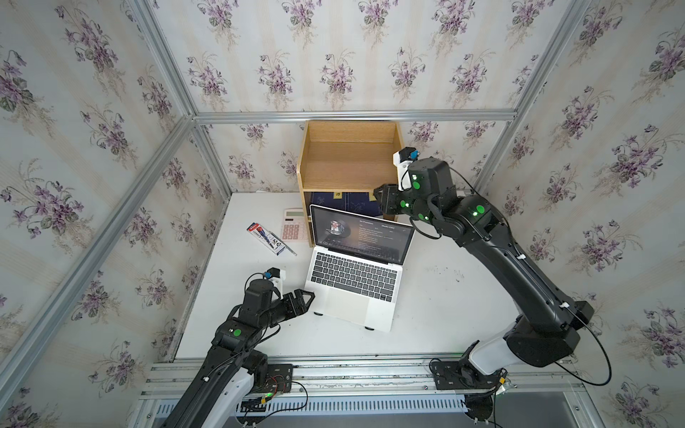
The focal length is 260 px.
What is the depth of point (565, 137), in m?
0.807
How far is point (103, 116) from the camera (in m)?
0.627
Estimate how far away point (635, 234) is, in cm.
62.6
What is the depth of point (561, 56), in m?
0.803
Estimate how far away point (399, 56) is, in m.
0.848
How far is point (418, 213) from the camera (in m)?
0.513
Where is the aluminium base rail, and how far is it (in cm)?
(389, 386), 73.9 cm
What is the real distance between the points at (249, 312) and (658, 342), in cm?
91.5
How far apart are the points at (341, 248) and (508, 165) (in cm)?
76.5
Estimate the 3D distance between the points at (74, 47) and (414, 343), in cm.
115.3
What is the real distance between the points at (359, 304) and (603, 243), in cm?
69.7
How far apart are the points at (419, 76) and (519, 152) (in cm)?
48.6
